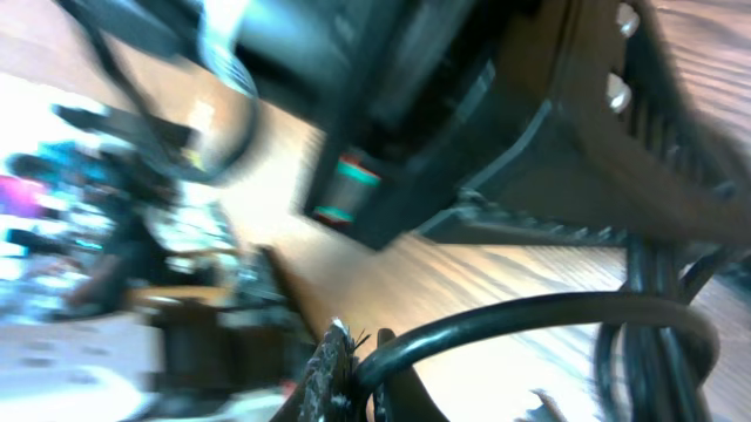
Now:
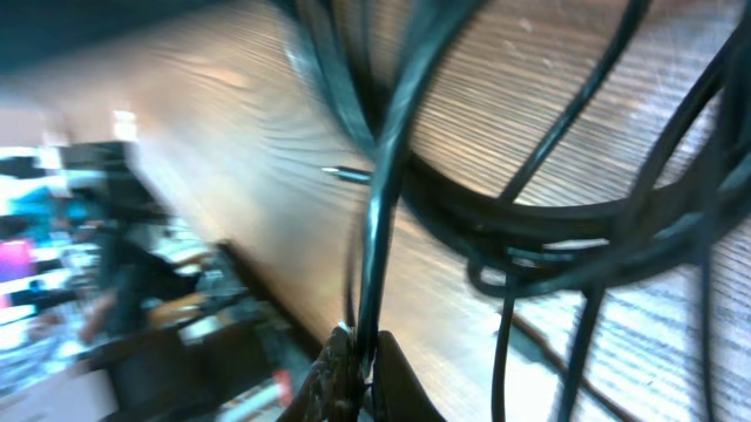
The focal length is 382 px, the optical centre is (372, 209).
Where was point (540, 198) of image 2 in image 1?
hidden
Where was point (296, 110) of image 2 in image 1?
hidden
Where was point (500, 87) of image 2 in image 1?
hidden
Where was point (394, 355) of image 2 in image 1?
on the gripper
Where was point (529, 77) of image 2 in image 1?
hidden
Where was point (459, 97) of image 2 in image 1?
hidden
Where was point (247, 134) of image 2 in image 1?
hidden
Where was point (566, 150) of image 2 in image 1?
hidden
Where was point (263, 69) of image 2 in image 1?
hidden
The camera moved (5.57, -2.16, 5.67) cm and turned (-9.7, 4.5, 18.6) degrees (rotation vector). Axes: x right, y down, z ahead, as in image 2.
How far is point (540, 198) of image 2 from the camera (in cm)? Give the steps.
Match in image 1: hidden, so can't triangulate
Depth ~ 16.6 cm
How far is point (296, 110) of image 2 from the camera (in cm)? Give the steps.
Match in image 1: hidden, so can't triangulate
Depth ~ 26.7 cm
